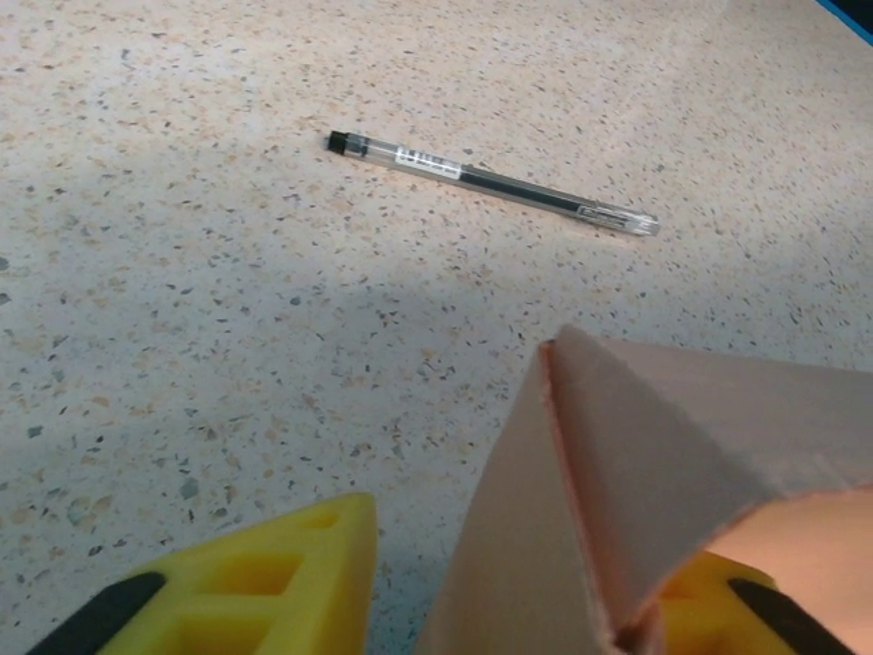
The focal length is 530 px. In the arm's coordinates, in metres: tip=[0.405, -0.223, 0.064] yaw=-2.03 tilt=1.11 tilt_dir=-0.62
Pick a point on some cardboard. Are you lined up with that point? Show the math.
Cardboard: pixel (641, 456)
Going straight down, the gripper lands at: (443, 521)
Gap right in the picture ≈ 0.007 m
Gap up in the picture ≈ -0.005 m, after correcting for the viewing angle (in raw pixels, the point is above the landing spot)
Picture right, in the arm's axes = (cos(yaw), sin(yaw)) = (cos(-2.03), sin(-2.03)) = (-0.443, -0.896)
Picture up, in the arm's axes = (-sin(yaw), cos(yaw)) = (0.896, -0.443)
Move = gap right · picture right + gap up · picture up = 0.007 · (-0.443, -0.896) + (-0.005) · (0.896, -0.443) = (-0.008, -0.004) m
Goal = tip + move = (0.405, -0.223) + (-0.008, -0.004) = (0.397, -0.227) m
Length of the move = √((-0.008)² + (-0.004)²) = 0.009 m
Lined up (within 0.02 m)? 0.009 < 0.02, so yes
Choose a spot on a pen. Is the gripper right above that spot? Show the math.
Pen: pixel (632, 221)
Going straight down, the gripper lands at: (443, 521)
Gap right in the picture ≈ 0.096 m
Gap up in the picture ≈ 0.142 m
Picture right, in the arm's axes = (cos(yaw), sin(yaw)) = (cos(-2.03), sin(-2.03)) = (-0.443, -0.896)
Picture up, in the arm's axes = (-sin(yaw), cos(yaw)) = (0.896, -0.443)
Move = gap right · picture right + gap up · picture up = 0.096 · (-0.443, -0.896) + 0.142 · (0.896, -0.443) = (0.085, -0.149) m
Goal = tip + move = (0.405, -0.223) + (0.085, -0.149) = (0.490, -0.372) m
Length of the move = √(0.085² + (-0.149)²) = 0.172 m
Lined up (within 0.02 m)? 0.172 ≥ 0.02, so no
